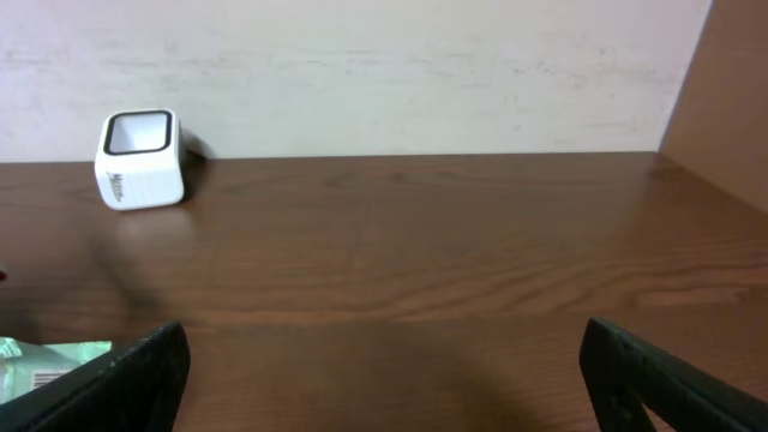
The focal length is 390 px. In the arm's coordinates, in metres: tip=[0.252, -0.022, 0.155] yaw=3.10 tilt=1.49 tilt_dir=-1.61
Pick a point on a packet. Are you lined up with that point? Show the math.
Packet: pixel (48, 365)
Spot straight below the gripper: below the image
Error right in the image ≈ -0.218 m
Error up in the image ≈ 0.103 m
Image right, in the arm's axes = (cos(yaw), sin(yaw)) = (cos(3.10), sin(3.10)) = (-0.999, 0.042)
Image up, in the arm's axes = (-sin(yaw), cos(yaw)) = (-0.042, -0.999)
Move = error right · image right + error up · image up = -0.218 · (-0.999, 0.042) + 0.103 · (-0.042, -0.999) = (0.213, -0.112) m
New position = tip + move = (0.252, -0.022) + (0.213, -0.112) = (0.465, -0.134) m
Distance to move = √(0.213² + (-0.112)²) = 0.241 m
Lined up (within 0.02 m)? 0.241 ≥ 0.02, so no
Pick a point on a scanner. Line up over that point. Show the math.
Scanner: pixel (142, 159)
Spot straight below the gripper: below the image
Error right in the image ≈ -0.272 m
Error up in the image ≈ 0.341 m
Image right, in the arm's axes = (cos(yaw), sin(yaw)) = (cos(3.10), sin(3.10)) = (-0.999, 0.042)
Image up, in the arm's axes = (-sin(yaw), cos(yaw)) = (-0.042, -0.999)
Move = error right · image right + error up · image up = -0.272 · (-0.999, 0.042) + 0.341 · (-0.042, -0.999) = (0.257, -0.352) m
New position = tip + move = (0.252, -0.022) + (0.257, -0.352) = (0.509, -0.374) m
Distance to move = √(0.257² + (-0.352)²) = 0.436 m
Lined up before moving (within 0.02 m)? 0.436 ≥ 0.02, so no
